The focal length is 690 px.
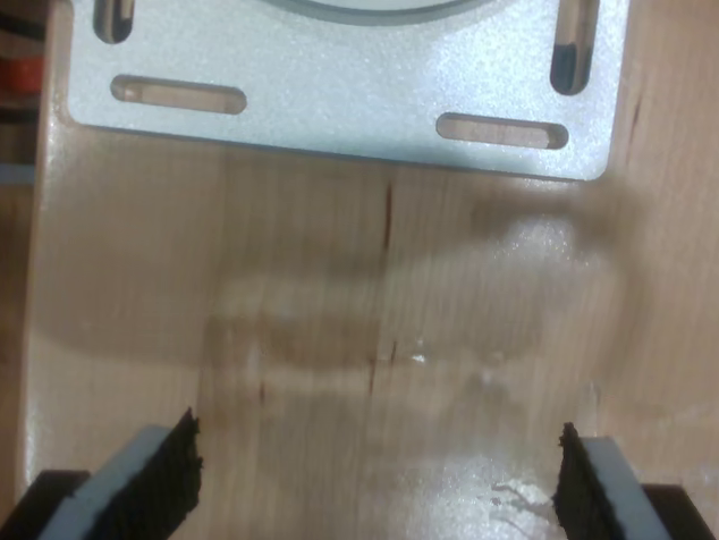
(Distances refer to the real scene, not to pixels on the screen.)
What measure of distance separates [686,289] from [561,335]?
3.4 cm

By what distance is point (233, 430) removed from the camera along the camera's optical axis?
0.182 meters

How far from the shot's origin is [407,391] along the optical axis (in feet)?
0.594

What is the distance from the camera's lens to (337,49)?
0.169 m

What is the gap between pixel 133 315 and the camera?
7.07 inches

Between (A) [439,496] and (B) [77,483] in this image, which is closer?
(B) [77,483]

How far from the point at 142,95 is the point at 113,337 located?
2.43 inches

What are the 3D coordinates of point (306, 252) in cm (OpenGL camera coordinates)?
(-1.4, 0.5, -17.7)

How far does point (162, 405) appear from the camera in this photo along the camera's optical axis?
18.2cm

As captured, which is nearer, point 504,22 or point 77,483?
point 77,483

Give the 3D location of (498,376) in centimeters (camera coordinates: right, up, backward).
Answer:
(3.6, -2.8, -18.0)

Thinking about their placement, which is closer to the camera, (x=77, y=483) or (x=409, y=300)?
(x=77, y=483)

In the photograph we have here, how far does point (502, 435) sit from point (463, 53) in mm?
98

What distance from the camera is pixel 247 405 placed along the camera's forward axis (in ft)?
0.596

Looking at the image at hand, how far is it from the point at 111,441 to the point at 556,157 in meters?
0.135

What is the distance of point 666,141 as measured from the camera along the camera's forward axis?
0.173 m

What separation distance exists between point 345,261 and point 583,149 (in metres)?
0.066

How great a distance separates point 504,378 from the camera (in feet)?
0.592

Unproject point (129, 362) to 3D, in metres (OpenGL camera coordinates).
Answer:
(-0.059, -0.024, -0.181)

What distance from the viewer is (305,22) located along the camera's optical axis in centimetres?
16.9

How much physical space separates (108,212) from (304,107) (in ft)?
0.185
